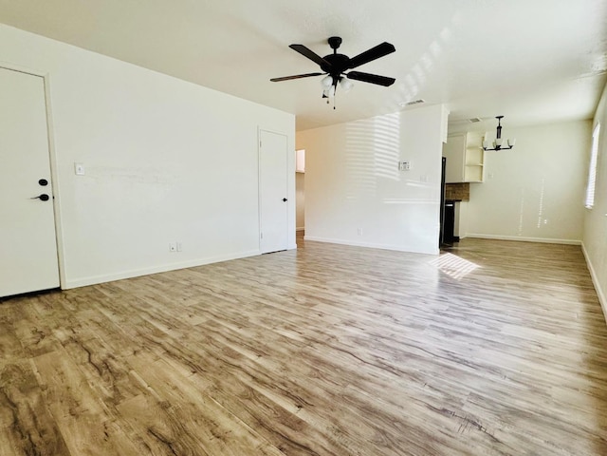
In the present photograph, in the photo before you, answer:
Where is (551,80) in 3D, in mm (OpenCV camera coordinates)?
(3219, -1914, 3848)

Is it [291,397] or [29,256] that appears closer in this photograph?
[291,397]

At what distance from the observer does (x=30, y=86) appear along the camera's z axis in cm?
286

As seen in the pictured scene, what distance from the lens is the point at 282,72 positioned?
145 inches

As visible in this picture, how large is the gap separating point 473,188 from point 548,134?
68.8 inches

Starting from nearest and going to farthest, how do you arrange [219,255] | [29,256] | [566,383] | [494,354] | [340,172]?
[566,383]
[494,354]
[29,256]
[219,255]
[340,172]

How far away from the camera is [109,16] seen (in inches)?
101

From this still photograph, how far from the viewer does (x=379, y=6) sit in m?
2.37

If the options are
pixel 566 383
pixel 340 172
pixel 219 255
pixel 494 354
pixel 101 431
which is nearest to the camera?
pixel 101 431

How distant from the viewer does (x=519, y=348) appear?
1.91m

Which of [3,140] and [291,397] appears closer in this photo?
[291,397]

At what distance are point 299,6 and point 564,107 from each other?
17.1 ft

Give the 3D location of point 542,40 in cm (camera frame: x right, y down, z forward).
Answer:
(231, -180, 285)

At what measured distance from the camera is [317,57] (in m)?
2.67

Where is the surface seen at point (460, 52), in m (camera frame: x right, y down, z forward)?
(1.65, -1.84, 3.12)

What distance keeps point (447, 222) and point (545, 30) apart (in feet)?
14.3

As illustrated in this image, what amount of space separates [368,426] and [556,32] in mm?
3626

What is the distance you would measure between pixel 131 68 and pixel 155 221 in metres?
1.81

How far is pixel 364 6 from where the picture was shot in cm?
237

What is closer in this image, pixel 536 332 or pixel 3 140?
pixel 536 332

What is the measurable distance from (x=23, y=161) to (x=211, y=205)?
2.06 metres

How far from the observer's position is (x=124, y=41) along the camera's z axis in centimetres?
296

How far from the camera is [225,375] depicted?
1.61 m
